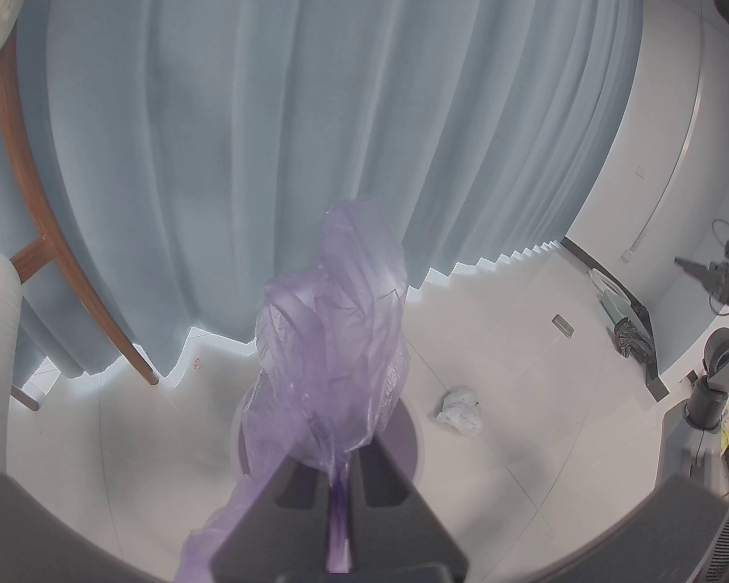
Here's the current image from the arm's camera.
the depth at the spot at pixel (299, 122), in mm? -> In this image, the depth of the spot at pixel (299, 122) is roughly 354 mm.
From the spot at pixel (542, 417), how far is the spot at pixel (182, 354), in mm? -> The straight-line distance between the spot at pixel (542, 417) and the spot at pixel (182, 354) is 1018 mm.
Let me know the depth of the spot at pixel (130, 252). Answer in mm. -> The spot at pixel (130, 252) is at a depth of 266 mm.
